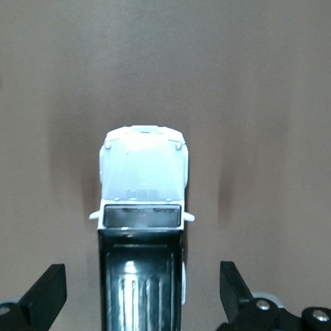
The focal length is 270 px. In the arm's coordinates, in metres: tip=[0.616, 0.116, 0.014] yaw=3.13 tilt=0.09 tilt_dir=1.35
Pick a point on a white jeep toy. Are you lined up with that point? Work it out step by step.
White jeep toy: at (143, 187)
Going straight down, the gripper lands at: (144, 269)
Offset right in the image ≈ 0.001 m
Offset up in the image ≈ 0.055 m
Image right, in the arm's axes = (cos(yaw), sin(yaw)) = (cos(3.13), sin(3.13)) = (-1.000, 0.012)
Image up, in the arm's axes = (-sin(yaw), cos(yaw)) = (-0.012, -1.000)
Move = offset right × image right + offset up × image up = 0.001 × (-1.000, 0.012) + 0.055 × (-0.012, -1.000) = (-0.002, -0.055) m
Target = tip + move = (0.616, 0.116) + (-0.002, -0.055) = (0.614, 0.061) m
Distance to move = √((-0.002)² + (-0.055)²) = 0.055 m
Lined up (within 0.02 m)? 0.055 ≥ 0.02, so no
